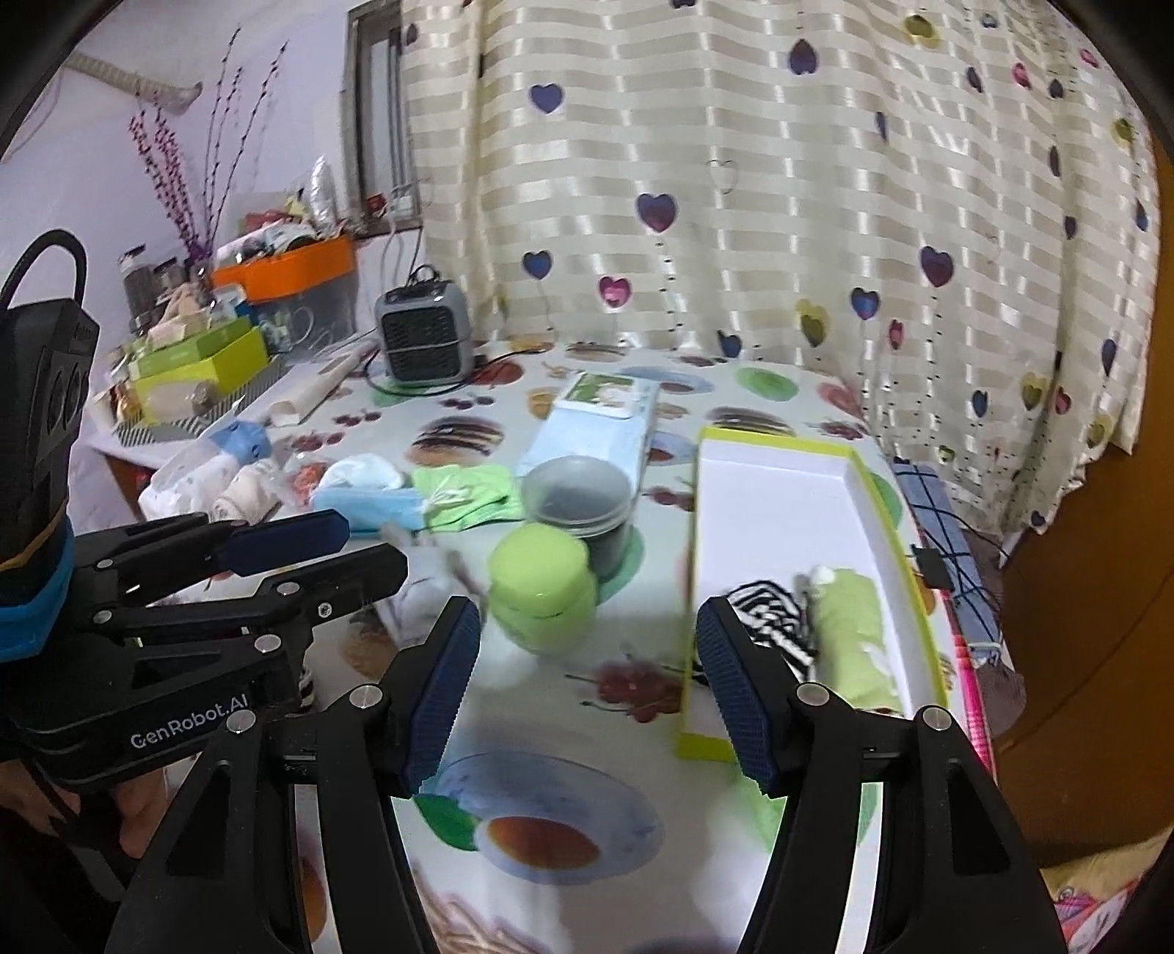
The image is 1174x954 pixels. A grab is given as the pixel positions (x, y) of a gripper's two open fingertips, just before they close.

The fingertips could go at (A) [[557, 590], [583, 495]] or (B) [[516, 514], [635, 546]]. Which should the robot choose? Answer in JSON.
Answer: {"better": "B", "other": "too_narrow"}

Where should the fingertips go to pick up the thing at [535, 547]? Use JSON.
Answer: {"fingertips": [[506, 528], [641, 547]]}

